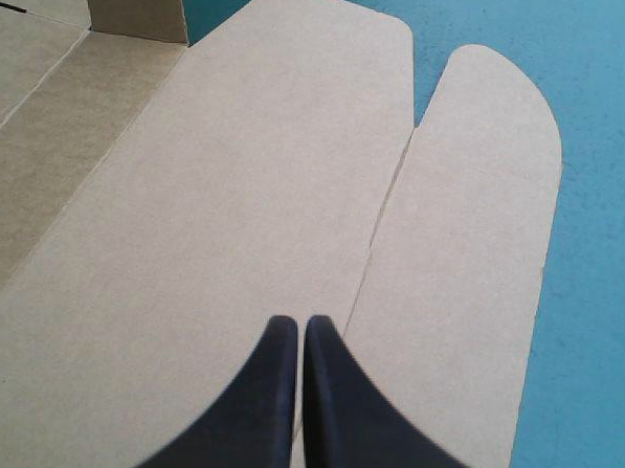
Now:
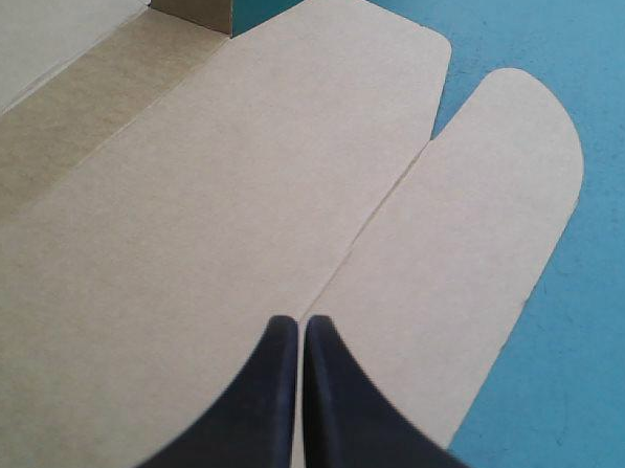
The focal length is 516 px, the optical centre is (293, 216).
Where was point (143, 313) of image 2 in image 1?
[135, 345]
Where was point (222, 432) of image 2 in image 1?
on the gripper
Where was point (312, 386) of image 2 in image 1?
on the gripper
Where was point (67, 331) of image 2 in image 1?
[58, 366]
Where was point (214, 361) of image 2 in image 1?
[208, 396]
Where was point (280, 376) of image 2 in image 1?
on the gripper
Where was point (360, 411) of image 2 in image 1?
on the gripper
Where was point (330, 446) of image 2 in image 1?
on the gripper
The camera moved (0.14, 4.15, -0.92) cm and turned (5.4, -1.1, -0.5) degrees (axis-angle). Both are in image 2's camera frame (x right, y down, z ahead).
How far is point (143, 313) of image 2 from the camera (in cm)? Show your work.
Match in image 1: (135, 345)
Lens distortion: small
Corrected for the turn = (135, 345) rotated by (-5.4, 1.1, 0.5) degrees = (140, 396)
Shift in y = 396 − 313 = 83 px
Pixels from centre = 396 − 216 = 180 px
Depth = (focal length × move down − pixels from centre × move ahead) / shift = (516 × 4.15 − 180 × (-0.92)) / 83 = (2141.4 − (-165.6)) / 83 = 2307 / 83 = 27.8 cm
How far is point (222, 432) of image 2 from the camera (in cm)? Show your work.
Match in image 1: it moves with the camera, so can't triangulate
Depth by eye ≈ 7.3 cm
